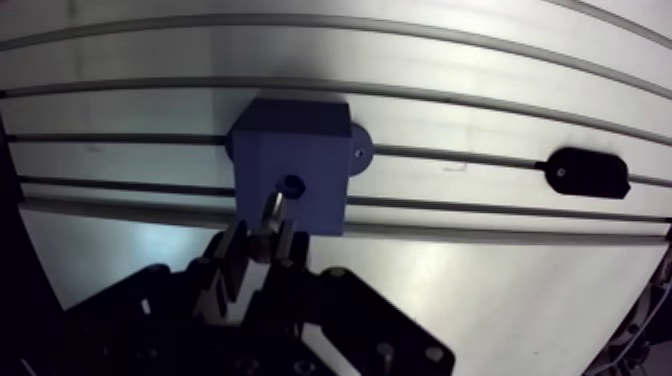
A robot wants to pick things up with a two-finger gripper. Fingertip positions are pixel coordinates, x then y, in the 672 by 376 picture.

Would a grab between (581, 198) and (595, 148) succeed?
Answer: Yes

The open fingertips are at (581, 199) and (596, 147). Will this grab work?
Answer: Yes

